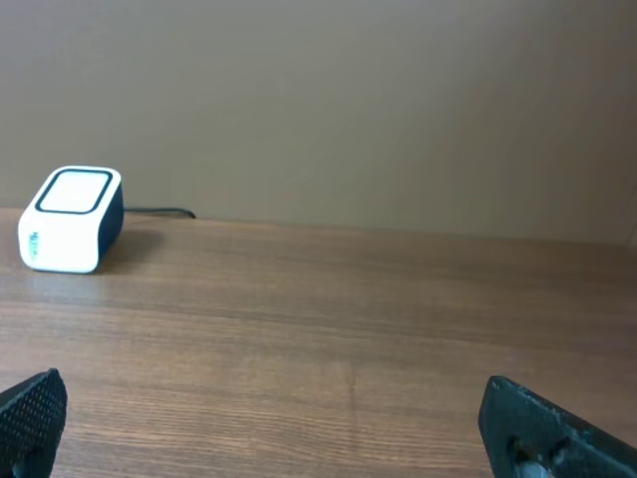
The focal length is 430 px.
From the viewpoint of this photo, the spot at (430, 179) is 63.7 cm away.
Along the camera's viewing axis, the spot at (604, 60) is 58.2 cm out.
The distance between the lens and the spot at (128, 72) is 54.0 cm.
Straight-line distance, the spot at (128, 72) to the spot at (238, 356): 40.5 cm.
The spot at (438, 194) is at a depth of 64.8 cm.
